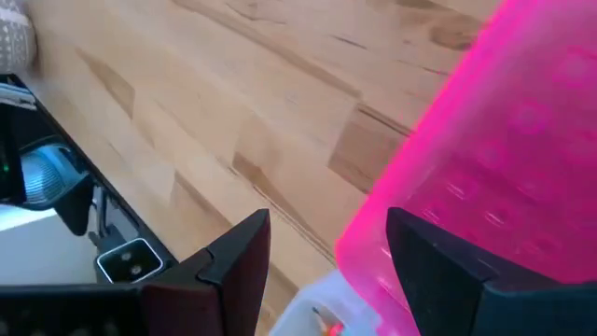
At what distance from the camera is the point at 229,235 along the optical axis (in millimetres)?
80

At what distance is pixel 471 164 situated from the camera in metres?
0.119

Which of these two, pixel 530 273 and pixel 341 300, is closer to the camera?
pixel 530 273

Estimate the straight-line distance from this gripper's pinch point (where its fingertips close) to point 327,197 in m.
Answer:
0.057

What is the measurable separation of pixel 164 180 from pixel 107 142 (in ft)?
0.346

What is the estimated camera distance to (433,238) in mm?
80

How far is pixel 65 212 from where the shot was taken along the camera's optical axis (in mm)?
1763

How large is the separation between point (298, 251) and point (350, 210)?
0.050 meters

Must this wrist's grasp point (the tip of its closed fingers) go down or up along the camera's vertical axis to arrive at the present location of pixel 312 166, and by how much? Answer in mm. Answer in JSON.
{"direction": "up", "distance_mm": 20}

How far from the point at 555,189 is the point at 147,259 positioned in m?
0.302

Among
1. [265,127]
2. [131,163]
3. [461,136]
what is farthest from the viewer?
[131,163]

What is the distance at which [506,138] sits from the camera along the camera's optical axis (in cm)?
11.0

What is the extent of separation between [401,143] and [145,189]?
0.829 ft

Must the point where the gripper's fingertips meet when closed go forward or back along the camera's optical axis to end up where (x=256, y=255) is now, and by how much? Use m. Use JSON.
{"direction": "back", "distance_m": 0.028}

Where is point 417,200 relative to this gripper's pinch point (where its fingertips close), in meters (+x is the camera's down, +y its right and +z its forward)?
(-0.005, 0.040, 0.025)

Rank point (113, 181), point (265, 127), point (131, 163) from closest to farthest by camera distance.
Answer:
1. point (265, 127)
2. point (131, 163)
3. point (113, 181)

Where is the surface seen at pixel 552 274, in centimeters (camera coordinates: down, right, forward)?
(3.9, 9.2, 11.1)

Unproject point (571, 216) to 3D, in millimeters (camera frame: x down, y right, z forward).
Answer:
(16, 93, 104)

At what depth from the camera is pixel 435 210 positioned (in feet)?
0.429

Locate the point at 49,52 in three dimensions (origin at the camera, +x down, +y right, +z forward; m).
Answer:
(-0.135, -0.297, 0.348)

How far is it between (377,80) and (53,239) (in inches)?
133.45

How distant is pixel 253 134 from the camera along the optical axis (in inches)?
7.44

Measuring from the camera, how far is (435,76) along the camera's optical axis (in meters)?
0.121

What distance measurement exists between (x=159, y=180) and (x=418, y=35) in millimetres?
242

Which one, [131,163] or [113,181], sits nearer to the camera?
[131,163]

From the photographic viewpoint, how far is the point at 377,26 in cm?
13.0

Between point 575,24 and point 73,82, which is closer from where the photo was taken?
point 575,24
